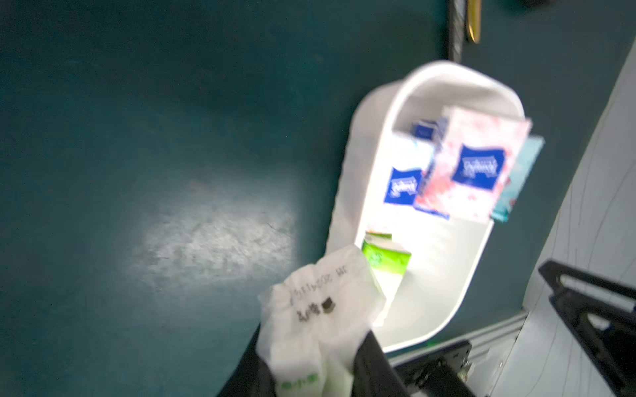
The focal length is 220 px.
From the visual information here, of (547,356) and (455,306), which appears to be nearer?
(455,306)

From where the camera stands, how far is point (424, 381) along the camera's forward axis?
1.255 ft

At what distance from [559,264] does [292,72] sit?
0.279 m

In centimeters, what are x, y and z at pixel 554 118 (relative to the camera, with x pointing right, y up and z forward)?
(34.5, 10.1, 32.0)

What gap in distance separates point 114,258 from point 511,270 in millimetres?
573

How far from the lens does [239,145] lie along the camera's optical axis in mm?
174

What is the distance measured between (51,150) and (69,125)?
18 millimetres

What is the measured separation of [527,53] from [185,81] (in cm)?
36.6

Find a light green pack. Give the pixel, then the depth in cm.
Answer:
[320, 310], 7.2 cm

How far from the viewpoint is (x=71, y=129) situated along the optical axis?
0.136 m

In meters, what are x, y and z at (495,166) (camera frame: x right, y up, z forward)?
(0.126, 0.018, 0.155)

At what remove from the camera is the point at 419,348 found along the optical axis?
1.218 ft

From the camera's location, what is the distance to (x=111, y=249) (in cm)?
16.2

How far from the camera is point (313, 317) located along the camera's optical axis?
71 millimetres

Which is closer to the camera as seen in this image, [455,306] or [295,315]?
[295,315]

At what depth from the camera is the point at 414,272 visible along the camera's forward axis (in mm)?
298

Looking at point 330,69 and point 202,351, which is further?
point 202,351

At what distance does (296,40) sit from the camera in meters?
0.168
